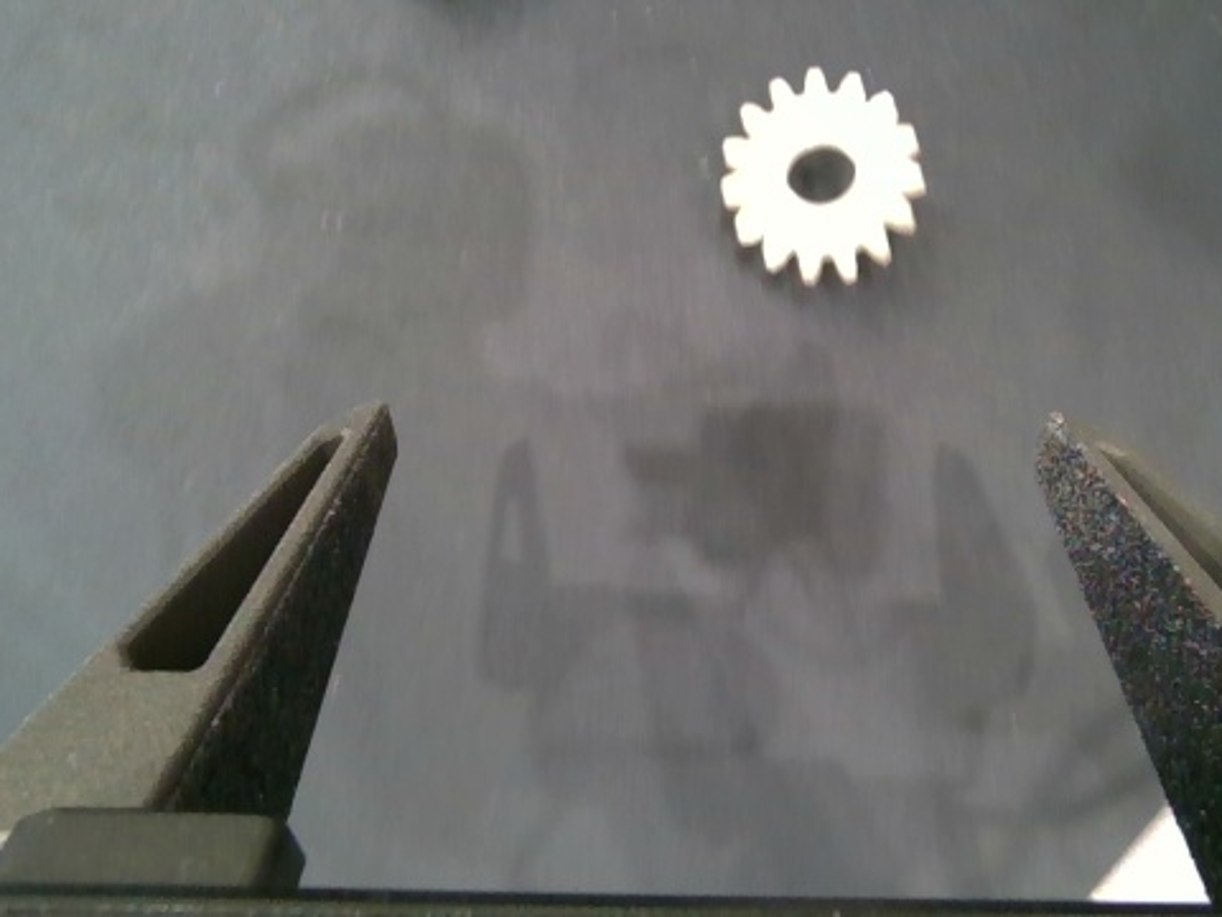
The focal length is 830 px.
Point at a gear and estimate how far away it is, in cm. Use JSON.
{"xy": [826, 177], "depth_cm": 18.2}
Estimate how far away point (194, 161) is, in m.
0.204
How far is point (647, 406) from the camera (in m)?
0.202
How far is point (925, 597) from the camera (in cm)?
20.1
